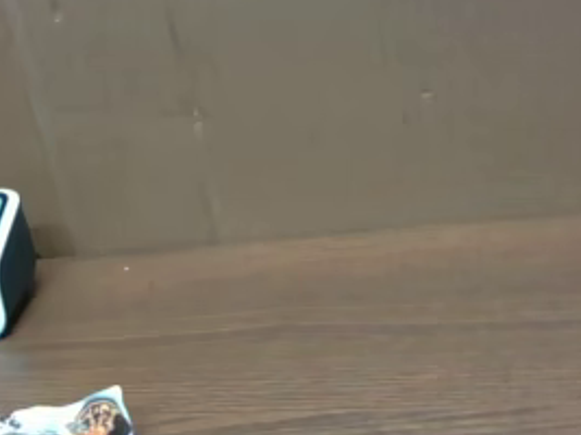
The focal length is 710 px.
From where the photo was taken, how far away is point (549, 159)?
1.966 feet

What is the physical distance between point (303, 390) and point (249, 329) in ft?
0.292

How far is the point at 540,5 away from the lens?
1.816 feet

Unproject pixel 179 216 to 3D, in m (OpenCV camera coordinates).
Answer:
(-0.105, 0.000, 0.657)

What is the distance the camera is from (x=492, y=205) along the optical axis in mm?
619

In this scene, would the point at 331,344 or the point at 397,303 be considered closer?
the point at 331,344

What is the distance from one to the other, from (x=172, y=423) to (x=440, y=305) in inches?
8.03

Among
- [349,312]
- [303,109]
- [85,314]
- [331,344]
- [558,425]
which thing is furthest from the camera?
[303,109]

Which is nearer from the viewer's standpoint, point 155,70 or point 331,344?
point 331,344

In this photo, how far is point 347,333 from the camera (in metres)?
0.482

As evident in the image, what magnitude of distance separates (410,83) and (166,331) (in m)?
0.277

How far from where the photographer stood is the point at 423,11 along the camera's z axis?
564 millimetres

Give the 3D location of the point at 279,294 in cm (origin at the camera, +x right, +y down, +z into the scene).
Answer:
(-1.0, 6.0, 54.6)

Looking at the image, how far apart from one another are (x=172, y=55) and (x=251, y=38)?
0.224 ft

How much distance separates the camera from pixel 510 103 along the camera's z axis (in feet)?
1.920

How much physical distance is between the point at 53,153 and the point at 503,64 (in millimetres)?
396

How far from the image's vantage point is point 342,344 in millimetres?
471

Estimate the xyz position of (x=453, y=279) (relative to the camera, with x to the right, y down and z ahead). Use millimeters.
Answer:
(118, 47, 531)

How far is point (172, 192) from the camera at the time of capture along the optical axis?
25.51 inches

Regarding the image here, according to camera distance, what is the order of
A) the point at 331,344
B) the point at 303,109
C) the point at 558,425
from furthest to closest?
the point at 303,109 → the point at 331,344 → the point at 558,425

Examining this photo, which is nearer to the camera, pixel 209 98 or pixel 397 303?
pixel 397 303

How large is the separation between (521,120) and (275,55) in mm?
204

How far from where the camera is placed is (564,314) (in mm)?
471
